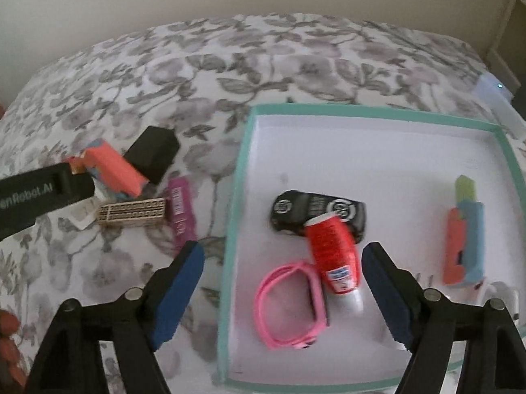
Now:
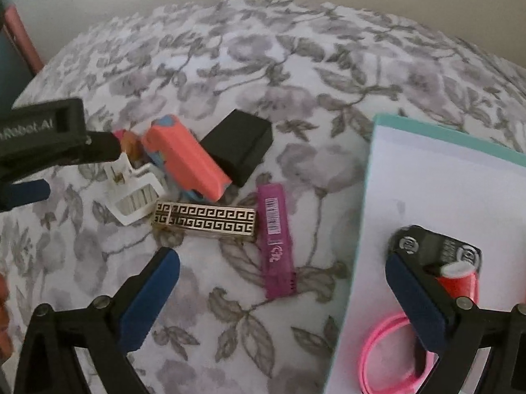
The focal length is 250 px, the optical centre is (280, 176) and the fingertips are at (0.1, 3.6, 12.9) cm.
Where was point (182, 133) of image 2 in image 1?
[108, 151]
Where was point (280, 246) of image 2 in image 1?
[183, 223]
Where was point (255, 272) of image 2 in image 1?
[171, 247]
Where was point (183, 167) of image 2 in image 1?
[112, 176]
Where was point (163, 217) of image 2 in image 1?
[104, 216]
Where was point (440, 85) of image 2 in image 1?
[332, 68]
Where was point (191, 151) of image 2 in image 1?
[116, 163]
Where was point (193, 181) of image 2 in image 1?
[120, 185]
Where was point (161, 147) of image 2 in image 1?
[95, 163]
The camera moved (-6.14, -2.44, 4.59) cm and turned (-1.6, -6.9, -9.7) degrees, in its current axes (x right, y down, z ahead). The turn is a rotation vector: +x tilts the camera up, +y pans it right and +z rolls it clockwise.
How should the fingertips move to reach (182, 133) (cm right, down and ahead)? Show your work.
In image 1: (108, 151)
Lens distortion: too large to triangulate
Depth by eye ≈ 15.6 cm
Right of the camera ≈ -6.6 cm
Down from the camera ≈ -2.9 cm
Offset = (right, down, depth) − fingertips = (-6.6, -2.9, 15.6) − (0.1, 3.6, 12.9) = (-6.7, -6.5, 2.7) cm
Is that point where the fingertips would close? no
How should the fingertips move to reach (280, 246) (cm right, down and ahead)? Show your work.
In image 1: (183, 223)
Lens distortion: too large to triangulate
Depth by eye ≈ 15.8 cm
Right of the camera ≈ 0.0 cm
Down from the camera ≈ 4.6 cm
Offset = (right, down, depth) − fingertips = (0.0, 4.6, 15.8) − (0.1, 3.6, 12.9) = (-0.1, 1.0, 2.9) cm
Is that point where the fingertips would close? no
